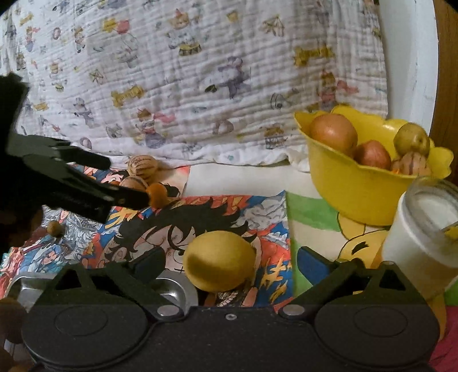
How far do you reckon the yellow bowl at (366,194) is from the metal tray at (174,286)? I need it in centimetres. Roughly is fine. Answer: I'd say 21 cm.
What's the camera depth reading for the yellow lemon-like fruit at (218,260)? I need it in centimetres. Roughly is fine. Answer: It's 17 cm away.
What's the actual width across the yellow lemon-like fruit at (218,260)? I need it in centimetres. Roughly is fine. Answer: It's about 6 cm across.
